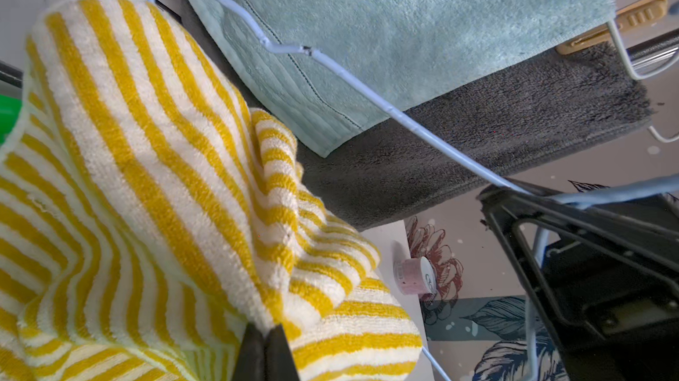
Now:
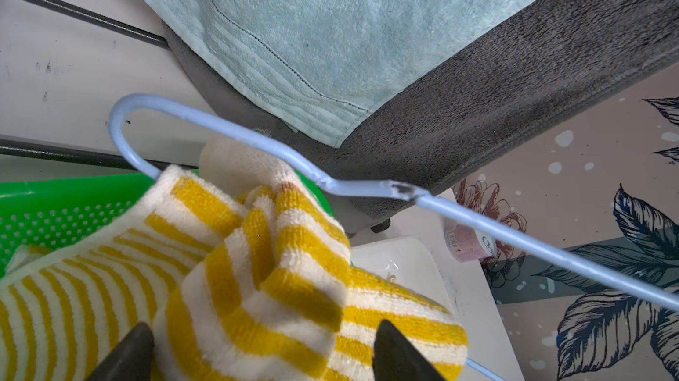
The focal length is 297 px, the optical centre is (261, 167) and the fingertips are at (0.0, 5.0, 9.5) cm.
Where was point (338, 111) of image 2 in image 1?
[334, 122]
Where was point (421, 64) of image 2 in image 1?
[418, 94]
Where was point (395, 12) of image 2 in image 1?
[406, 42]
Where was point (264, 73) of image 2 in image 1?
[274, 70]
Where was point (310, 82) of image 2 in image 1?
[316, 88]
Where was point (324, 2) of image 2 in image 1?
[345, 18]
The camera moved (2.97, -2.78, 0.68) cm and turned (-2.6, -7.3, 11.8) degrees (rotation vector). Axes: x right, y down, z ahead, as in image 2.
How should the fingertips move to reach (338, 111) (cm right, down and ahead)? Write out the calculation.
Match in image 1: (334, 122)
Lens distortion: small
Corrected for the turn = (334, 122) rotated by (2.6, 7.3, -11.8) degrees = (363, 87)
Parallax in x = 363 - 338 = 25 px
Pixels from centre = 363 - 261 = 102 px
Depth = (focal length * move right - pixels from centre * move ahead) / parallax = (297 * 2.97 - 102 * 0.68) / 25 = (882.09 - 69.36) / 25 = 812.73 / 25 = 32.5 cm
Right of the camera ≈ 8.4 cm
Down from the camera ≈ -5.7 cm
From the fingertips = (right, down, depth) - fingertips = (8.4, -5.7, 32.5) - (0.0, 5.0, 9.5) = (8.4, -10.7, 23.0) cm
Would closing now pinch that exact spot? no
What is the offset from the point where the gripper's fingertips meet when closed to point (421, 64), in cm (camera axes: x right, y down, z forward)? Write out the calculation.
Match in image 1: (418, 94)
Lens distortion: small
Corrected for the turn = (418, 94) rotated by (2.6, 7.3, -11.8) degrees = (451, 36)
Parallax in x = 451 - 421 = 30 px
Pixels from centre = 451 - 261 = 190 px
Depth = (focal length * move right - pixels from centre * move ahead) / parallax = (297 * 2.97 - 190 * 0.68) / 30 = (882.09 - 129.2) / 30 = 752.89 / 30 = 25.1 cm
Right of the camera ≈ 13.5 cm
Down from the camera ≈ -8.1 cm
From the fingertips = (right, down, depth) - fingertips = (13.5, -8.1, 25.1) - (0.0, 5.0, 9.5) = (13.5, -13.1, 15.6) cm
Would closing now pinch that exact spot? no
